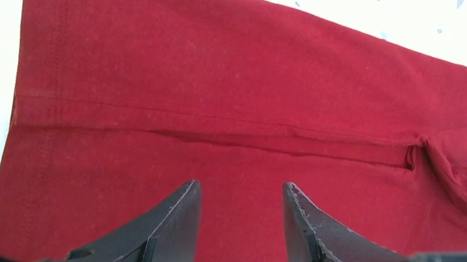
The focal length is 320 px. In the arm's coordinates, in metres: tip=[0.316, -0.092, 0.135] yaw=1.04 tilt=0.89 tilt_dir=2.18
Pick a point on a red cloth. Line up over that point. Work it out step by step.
Red cloth: pixel (164, 78)
Going straight down, the gripper lands at: (176, 156)
Error right in the image ≈ -0.010 m
Error up in the image ≈ 0.062 m
Image right, in the arm's axes = (cos(yaw), sin(yaw)) = (cos(1.04), sin(1.04)) = (0.506, 0.862)
Image up, in the arm's axes = (-sin(yaw), cos(yaw)) = (-0.862, 0.506)
Move = error right × image right + error up × image up = -0.010 × (0.506, 0.862) + 0.062 × (-0.862, 0.506) = (-0.059, 0.023) m
Target = tip + move = (0.316, -0.092) + (-0.059, 0.023) = (0.257, -0.069) m
Distance to move = √((-0.059)² + 0.023²) = 0.063 m
Lined up before moving (within 0.02 m)? 0.063 ≥ 0.02, so no
